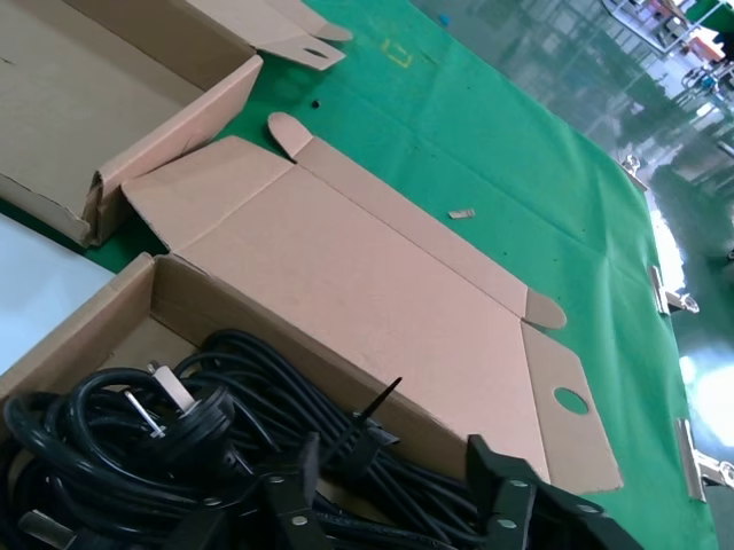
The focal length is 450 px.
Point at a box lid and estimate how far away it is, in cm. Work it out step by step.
Position in the image: (314, 240)
Edge pixels: (187, 155), (602, 428)
Size in pixels = √((602 − 187)² + (428 − 155)²) = 497 px
True size ≈ 32.3 cm
Depth = focal length × true size ÷ size in pixels = 450 × 32.3 ÷ 497 = 29.2 cm
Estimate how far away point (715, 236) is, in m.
3.360
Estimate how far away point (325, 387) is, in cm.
23.1
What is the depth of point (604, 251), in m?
0.538
